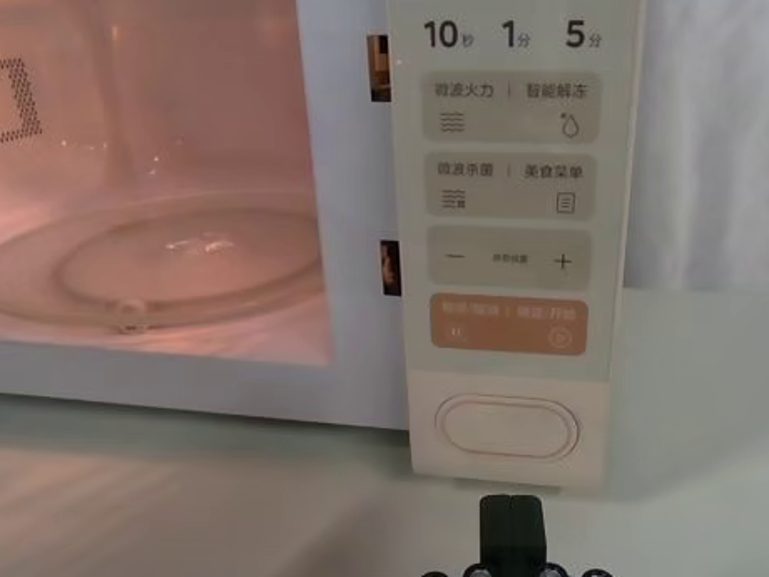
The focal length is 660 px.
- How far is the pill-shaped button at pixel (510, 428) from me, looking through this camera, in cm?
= 26.5
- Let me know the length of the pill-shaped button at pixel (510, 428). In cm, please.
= 5.6
